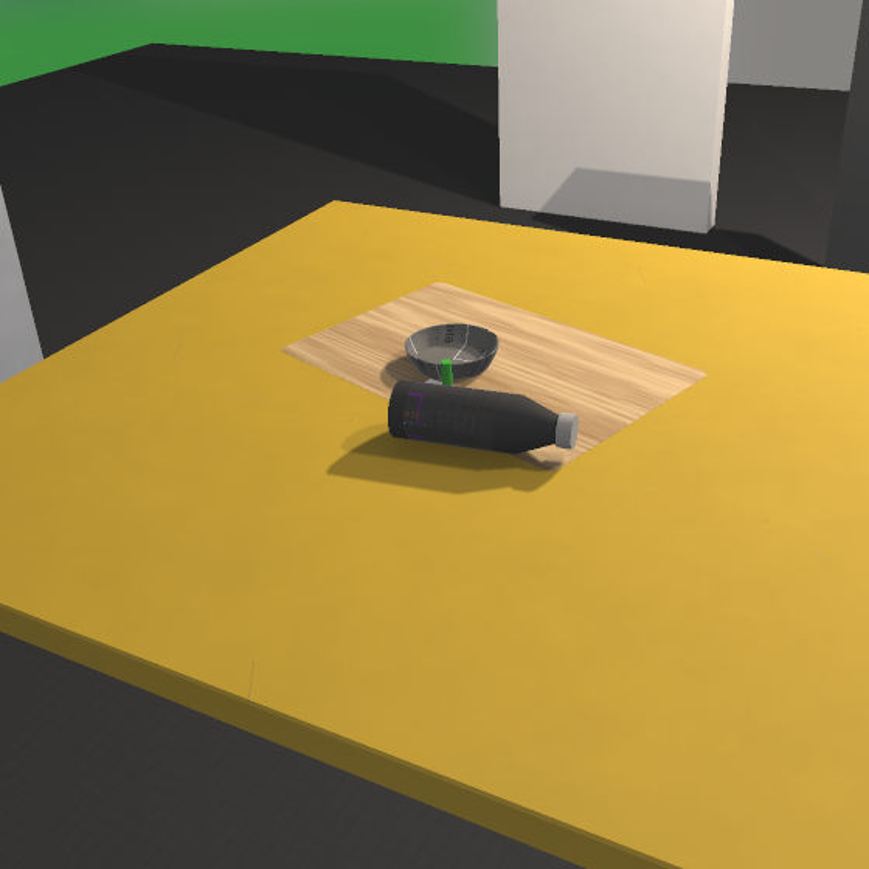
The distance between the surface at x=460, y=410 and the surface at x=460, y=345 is 21.2 cm.
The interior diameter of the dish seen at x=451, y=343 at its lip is 9.1 cm.
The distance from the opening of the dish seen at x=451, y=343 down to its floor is 1.8 cm.
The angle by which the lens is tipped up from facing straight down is 60 degrees.
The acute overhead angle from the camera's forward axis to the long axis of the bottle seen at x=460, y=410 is 69 degrees.
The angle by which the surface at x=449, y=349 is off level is 2 degrees.
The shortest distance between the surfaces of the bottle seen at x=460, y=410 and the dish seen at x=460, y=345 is 7.3 cm.
